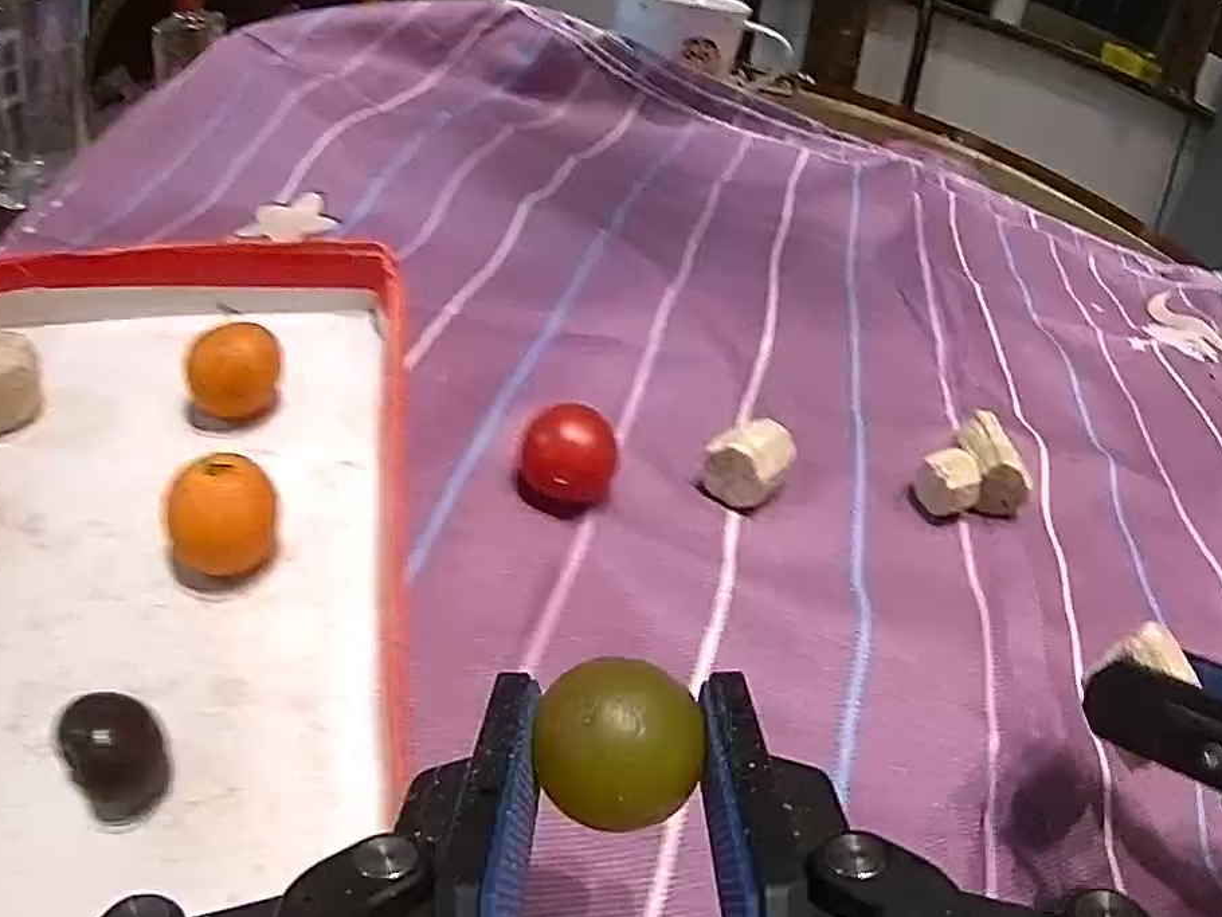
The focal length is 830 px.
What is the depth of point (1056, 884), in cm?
17.6
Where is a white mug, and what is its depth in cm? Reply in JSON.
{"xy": [686, 30], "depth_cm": 52.9}
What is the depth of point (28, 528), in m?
0.208
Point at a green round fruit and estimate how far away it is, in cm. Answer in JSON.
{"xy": [619, 744], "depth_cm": 11.0}
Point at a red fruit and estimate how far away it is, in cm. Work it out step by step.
Location: (568, 453)
Edges: (561, 504), (577, 405)
Size in pixels = √((577 - 561)² + (504 - 405)²) = 100 px
True size ≈ 3.1 cm
Depth = focal length × true size / size in pixels = 830 × 3.1 / 100 = 25.7 cm
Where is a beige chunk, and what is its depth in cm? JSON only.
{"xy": [2, 383], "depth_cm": 22.3}
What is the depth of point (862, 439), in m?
0.309
